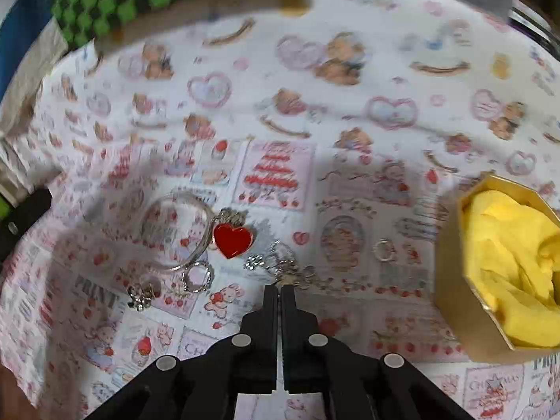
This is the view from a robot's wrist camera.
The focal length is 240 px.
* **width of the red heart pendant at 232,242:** 23 mm
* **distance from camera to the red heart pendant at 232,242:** 155 mm
